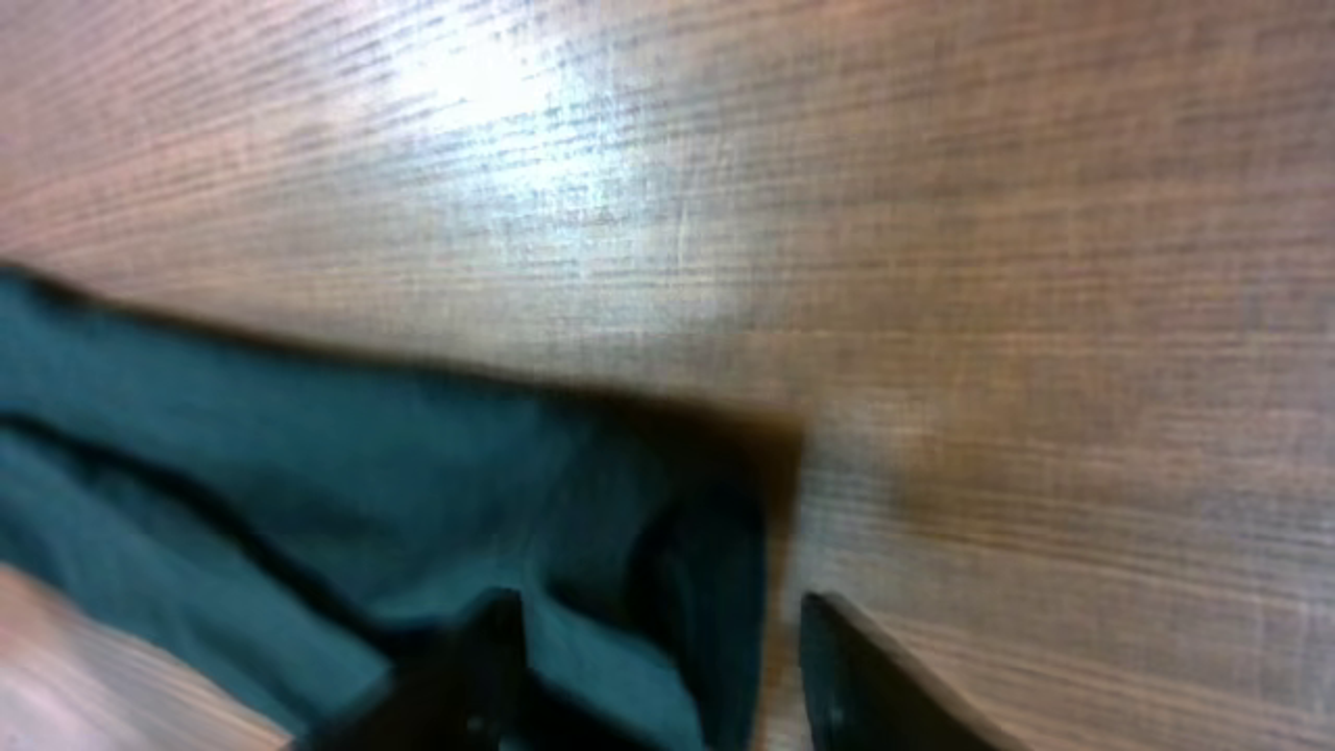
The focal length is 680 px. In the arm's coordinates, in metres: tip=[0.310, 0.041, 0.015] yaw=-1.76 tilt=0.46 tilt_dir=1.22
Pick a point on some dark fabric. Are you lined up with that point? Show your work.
Dark fabric: pixel (272, 501)
Going straight down, the gripper lands at: (707, 557)
Gap right in the picture ≈ -0.134 m
Gap up in the picture ≈ -0.033 m (measured in the arm's xy plane; from this camera angle, the point appears above the landing spot)
Picture right, in the arm's axes = (cos(yaw), sin(yaw)) = (cos(-1.76), sin(-1.76)) = (-0.188, -0.982)
Picture up, in the arm's axes = (-sin(yaw), cos(yaw)) = (0.982, -0.188)
Move = gap right * picture right + gap up * picture up = -0.134 * (-0.188, -0.982) + (-0.033) * (0.982, -0.188) = (-0.007, 0.138) m
New position = tip + move = (0.310, 0.041) + (-0.007, 0.138) = (0.303, 0.179) m
Distance to move = sqrt((-0.007)^2 + 0.138^2) = 0.138 m
Lined up (within 0.02 m)? 0.138 >= 0.02, so no
